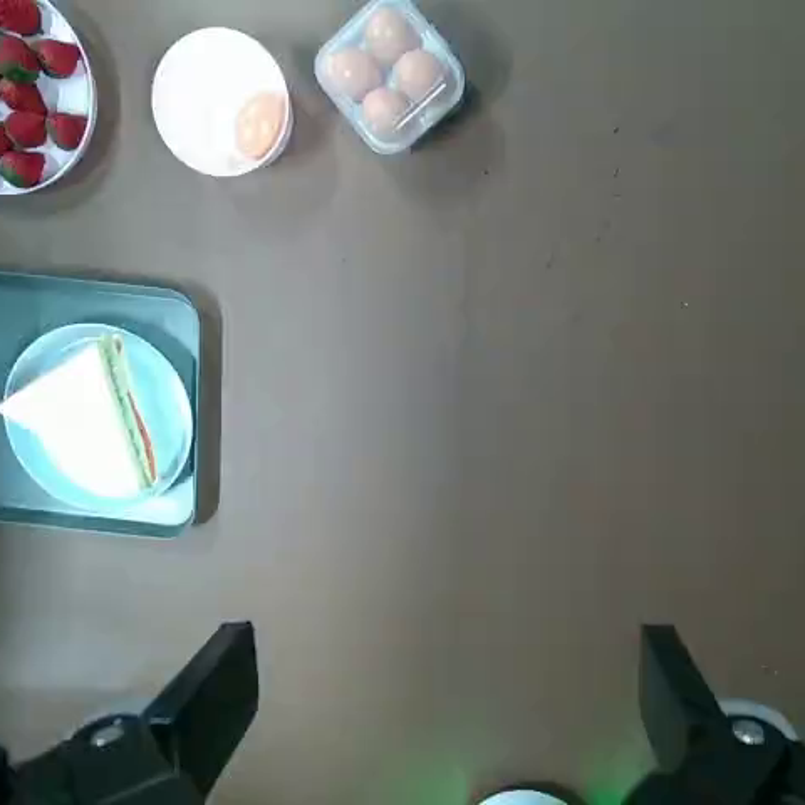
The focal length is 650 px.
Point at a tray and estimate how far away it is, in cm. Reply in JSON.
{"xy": [0, 309], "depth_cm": 62.7}
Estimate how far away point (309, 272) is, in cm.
61.3
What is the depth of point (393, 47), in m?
0.528
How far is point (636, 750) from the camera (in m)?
0.686
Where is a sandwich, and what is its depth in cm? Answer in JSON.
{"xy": [81, 410], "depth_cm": 58.4}
